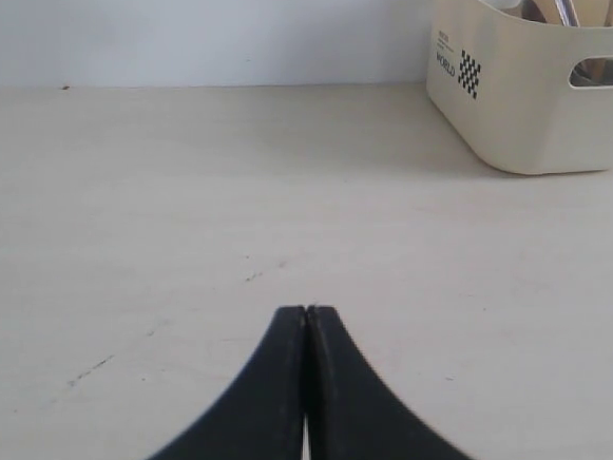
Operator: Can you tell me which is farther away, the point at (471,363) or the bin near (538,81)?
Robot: That would be the bin near (538,81).
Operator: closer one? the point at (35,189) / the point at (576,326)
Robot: The point at (576,326), it seems.
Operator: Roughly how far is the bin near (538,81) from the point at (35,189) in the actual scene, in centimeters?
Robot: approx 44.5 cm
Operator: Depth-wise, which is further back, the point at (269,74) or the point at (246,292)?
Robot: The point at (269,74) is deeper.
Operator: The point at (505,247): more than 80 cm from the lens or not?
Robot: No.
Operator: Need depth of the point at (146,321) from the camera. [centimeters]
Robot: 34.8 cm.
